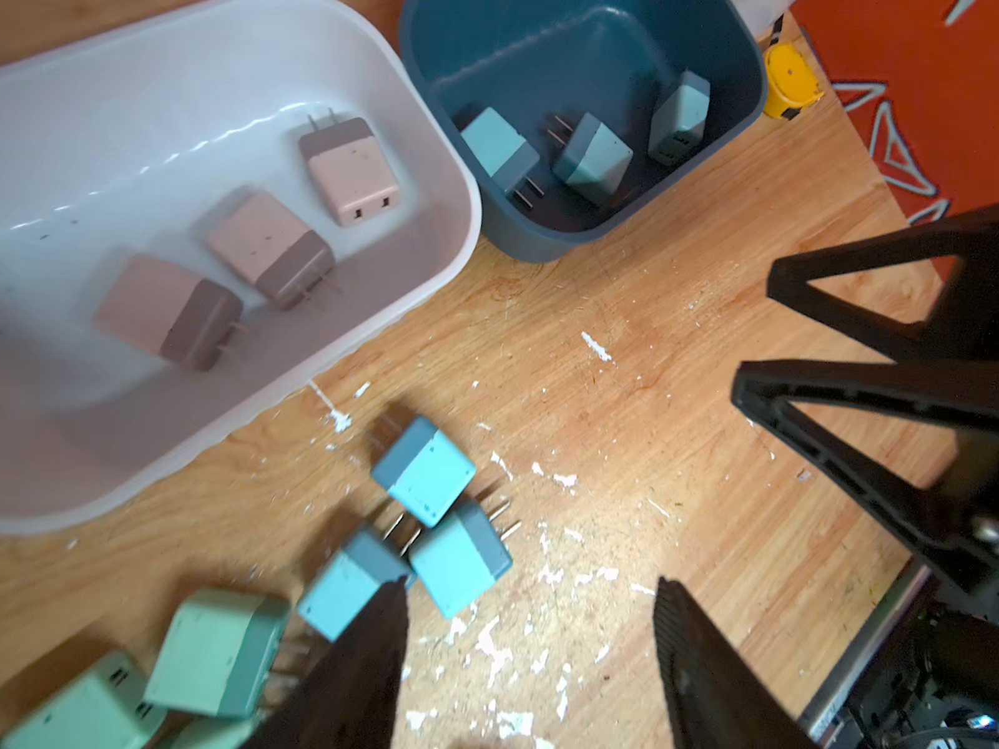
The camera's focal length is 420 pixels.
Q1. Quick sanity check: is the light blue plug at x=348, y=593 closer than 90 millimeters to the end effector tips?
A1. no

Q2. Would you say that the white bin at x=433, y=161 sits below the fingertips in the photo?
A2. no

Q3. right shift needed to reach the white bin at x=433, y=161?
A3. no

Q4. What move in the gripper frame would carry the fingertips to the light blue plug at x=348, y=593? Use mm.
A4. left 90, then down 104, then forward 77

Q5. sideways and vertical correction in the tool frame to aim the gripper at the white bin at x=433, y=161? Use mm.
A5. left 53, then up 75

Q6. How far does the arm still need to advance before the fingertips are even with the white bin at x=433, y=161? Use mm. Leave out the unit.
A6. 199

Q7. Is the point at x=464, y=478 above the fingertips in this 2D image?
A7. yes

